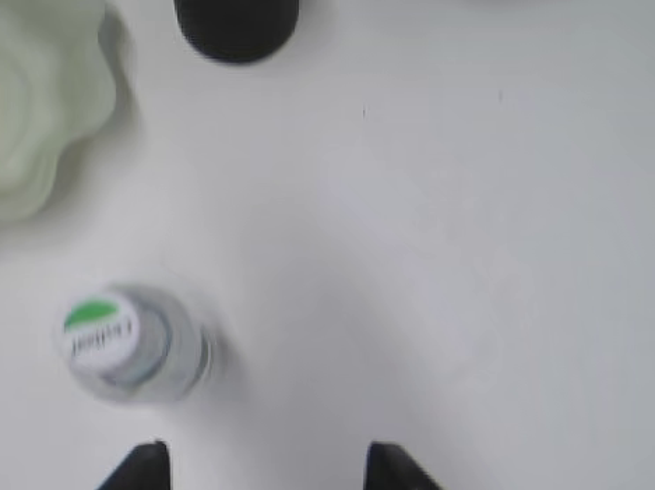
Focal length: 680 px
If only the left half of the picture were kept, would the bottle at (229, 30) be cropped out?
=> no
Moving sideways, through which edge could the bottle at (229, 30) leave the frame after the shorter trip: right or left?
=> left
